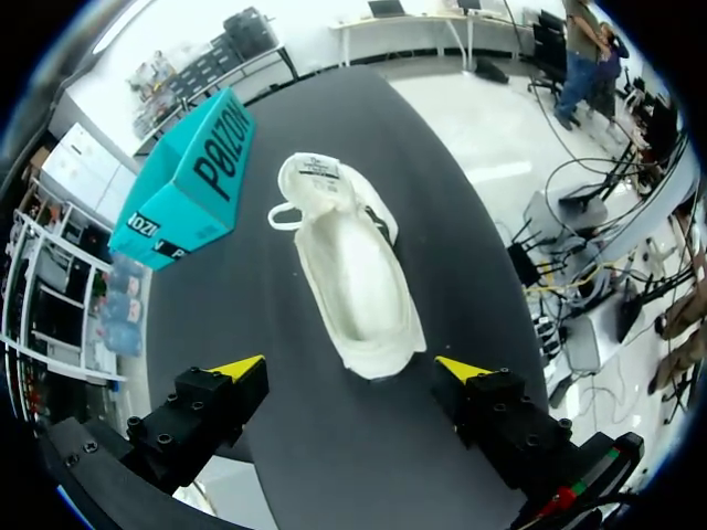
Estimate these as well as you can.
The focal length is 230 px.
Q1. Check whether the distance from the camera to the spot at pixel (287, 373) is below 200 millimeters. Yes or no?
A1. no

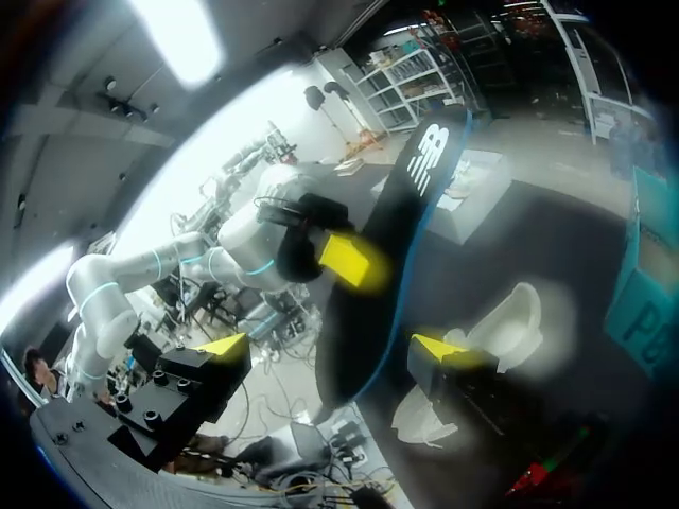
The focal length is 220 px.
Q2. Check whether the distance from the camera to the spot at pixel (380, 134) is below 7000 millimeters. Yes or no?
A2. yes

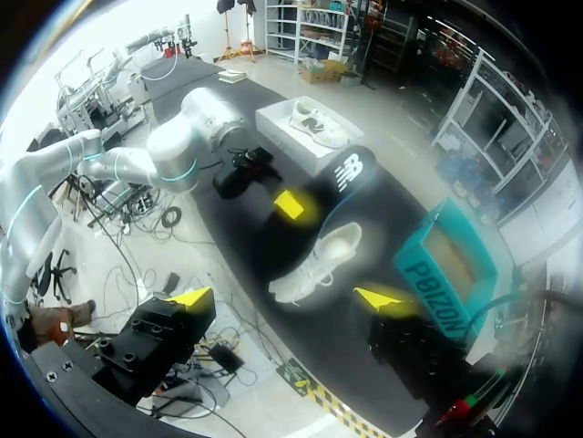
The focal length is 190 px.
Q3. Check whether the distance from the camera to the spot at pixel (356, 170) is below 300 millimeters. Yes or no?
A3. yes

